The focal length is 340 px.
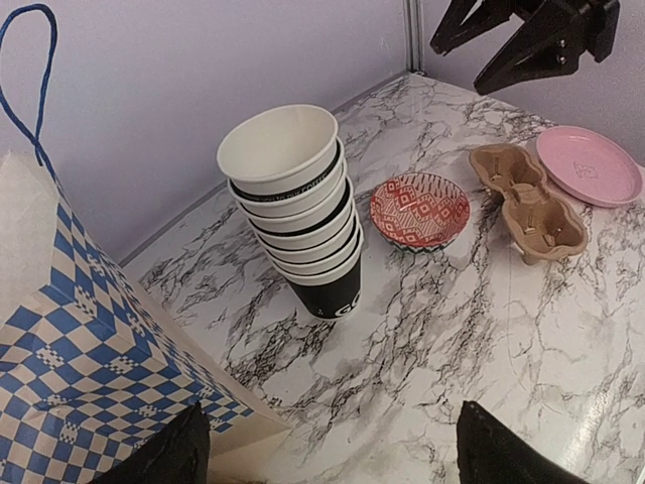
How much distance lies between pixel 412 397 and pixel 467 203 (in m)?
0.224

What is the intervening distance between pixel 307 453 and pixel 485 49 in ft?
2.662

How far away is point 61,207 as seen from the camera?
123 millimetres

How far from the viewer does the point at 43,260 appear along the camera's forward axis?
9.3 cm

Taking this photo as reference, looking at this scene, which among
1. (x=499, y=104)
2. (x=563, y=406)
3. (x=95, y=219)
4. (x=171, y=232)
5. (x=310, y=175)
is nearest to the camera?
(x=310, y=175)

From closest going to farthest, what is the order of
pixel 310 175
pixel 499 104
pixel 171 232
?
pixel 310 175
pixel 171 232
pixel 499 104

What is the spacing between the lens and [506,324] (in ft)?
1.080

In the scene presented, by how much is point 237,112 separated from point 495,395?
55.5 cm

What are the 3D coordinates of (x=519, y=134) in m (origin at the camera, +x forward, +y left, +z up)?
(0.529, -0.346, 0.207)

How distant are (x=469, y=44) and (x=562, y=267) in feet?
1.865

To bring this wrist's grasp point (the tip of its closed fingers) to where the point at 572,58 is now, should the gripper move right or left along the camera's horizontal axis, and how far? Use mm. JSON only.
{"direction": "right", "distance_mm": 155}

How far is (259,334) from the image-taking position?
0.377 m

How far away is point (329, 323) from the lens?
37.2cm

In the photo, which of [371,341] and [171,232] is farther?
[171,232]

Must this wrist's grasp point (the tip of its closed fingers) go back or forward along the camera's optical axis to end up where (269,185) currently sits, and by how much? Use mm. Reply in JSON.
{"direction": "forward", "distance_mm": 119}

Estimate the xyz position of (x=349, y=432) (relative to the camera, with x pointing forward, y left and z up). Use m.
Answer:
(0.294, -0.019, -0.175)

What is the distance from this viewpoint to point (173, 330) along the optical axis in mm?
321

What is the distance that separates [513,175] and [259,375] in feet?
1.455

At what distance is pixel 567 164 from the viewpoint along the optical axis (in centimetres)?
45.4

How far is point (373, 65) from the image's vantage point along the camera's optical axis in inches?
27.46

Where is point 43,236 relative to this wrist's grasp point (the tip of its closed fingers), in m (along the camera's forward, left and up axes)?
(0.008, 0.112, 0.058)

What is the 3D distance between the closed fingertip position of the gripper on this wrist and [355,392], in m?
0.243

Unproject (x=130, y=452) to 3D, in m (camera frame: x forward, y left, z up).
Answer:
(0.168, 0.129, -0.132)

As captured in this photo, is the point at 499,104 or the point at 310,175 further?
the point at 499,104

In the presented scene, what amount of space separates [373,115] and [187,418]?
0.638m

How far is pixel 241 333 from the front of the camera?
15.03 inches
